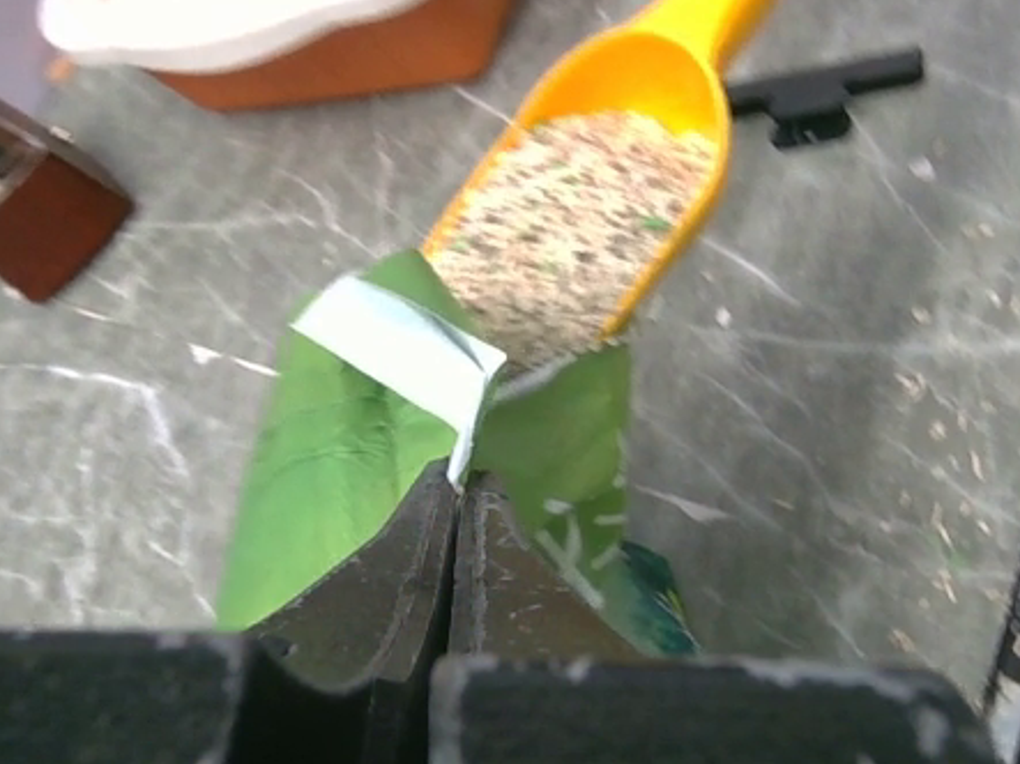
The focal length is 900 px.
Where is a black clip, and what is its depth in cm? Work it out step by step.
Location: (807, 102)
Endpoints: (823, 68), (836, 138)
Apparent size = √((836 − 823)² + (138 − 68)²) = 71 px
Actual size ≈ 3.4 cm
Depth = focal length × actual size ÷ apparent size = 900 × 3.4 ÷ 71 = 43.1 cm
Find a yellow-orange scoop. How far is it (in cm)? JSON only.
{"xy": [657, 63], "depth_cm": 23.9}
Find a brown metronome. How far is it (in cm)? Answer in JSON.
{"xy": [12, 189], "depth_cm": 54.0}
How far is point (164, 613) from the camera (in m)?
0.453
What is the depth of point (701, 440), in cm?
37.9
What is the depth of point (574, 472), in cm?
18.1
